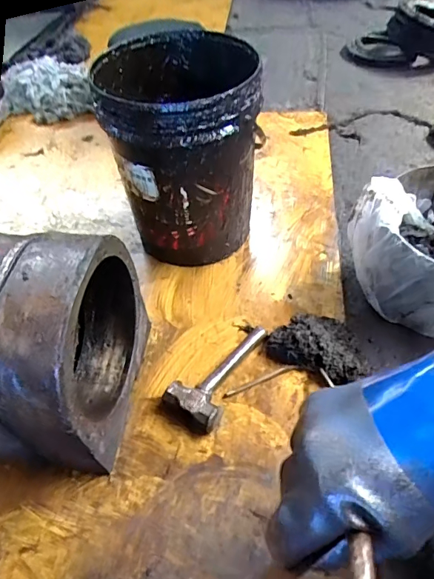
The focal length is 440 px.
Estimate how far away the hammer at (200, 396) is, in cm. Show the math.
Opposite edges: (257, 326), (197, 433)
True size parallel to the image plane ≈ 21.5 cm
Apparent size = √((257 − 197)² + (433 − 326)²) = 123 px
Depth = focal length × true size ÷ apparent size = 440 × 21.5 ÷ 123 = 76.9 cm
